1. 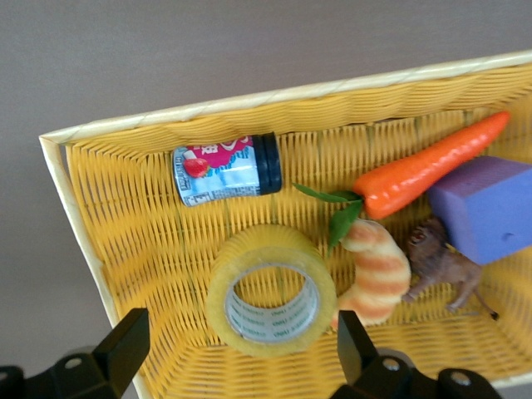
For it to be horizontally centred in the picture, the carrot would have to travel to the left.
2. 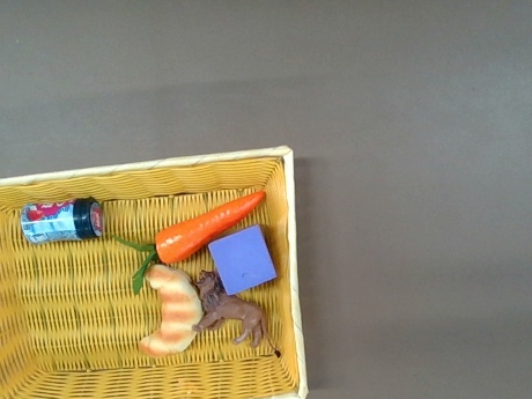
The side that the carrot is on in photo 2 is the left.
